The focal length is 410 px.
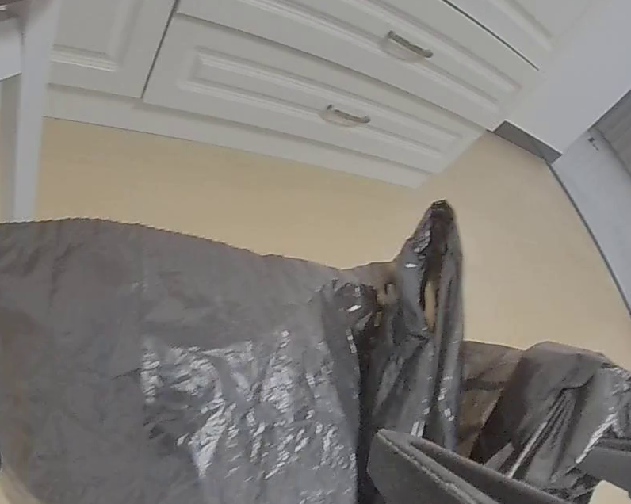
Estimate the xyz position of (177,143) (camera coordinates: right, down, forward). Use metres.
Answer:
(-0.256, -0.210, 0.741)

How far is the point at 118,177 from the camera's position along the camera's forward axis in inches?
24.37

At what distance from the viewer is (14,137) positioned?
0.240 meters

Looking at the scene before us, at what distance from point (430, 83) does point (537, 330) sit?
2.632 ft

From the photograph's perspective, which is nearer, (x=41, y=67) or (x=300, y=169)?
(x=41, y=67)

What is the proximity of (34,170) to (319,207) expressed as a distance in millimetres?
644

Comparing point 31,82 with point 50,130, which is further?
point 50,130

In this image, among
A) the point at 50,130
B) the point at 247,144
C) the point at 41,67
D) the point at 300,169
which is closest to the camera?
the point at 41,67

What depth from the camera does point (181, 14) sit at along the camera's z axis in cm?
52.2

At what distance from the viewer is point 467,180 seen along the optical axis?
1440 millimetres

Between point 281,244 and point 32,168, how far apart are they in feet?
1.682

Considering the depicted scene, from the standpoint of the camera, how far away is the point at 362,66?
711 millimetres

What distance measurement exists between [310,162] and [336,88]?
21.5cm

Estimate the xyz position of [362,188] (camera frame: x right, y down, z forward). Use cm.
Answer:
(11.7, -15.3, 102.3)

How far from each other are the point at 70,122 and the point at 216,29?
12.22 inches

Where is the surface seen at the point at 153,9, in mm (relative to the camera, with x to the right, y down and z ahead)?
(-212, -351, 499)

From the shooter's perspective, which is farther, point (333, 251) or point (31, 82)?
point (333, 251)

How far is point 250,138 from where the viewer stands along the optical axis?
2.650ft

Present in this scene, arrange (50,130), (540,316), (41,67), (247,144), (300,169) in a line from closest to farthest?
(41,67) < (50,130) < (247,144) < (300,169) < (540,316)

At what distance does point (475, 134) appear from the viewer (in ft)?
3.327

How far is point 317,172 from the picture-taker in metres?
0.945

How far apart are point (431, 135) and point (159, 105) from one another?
2.022 ft

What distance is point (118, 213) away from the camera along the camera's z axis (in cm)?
59.3
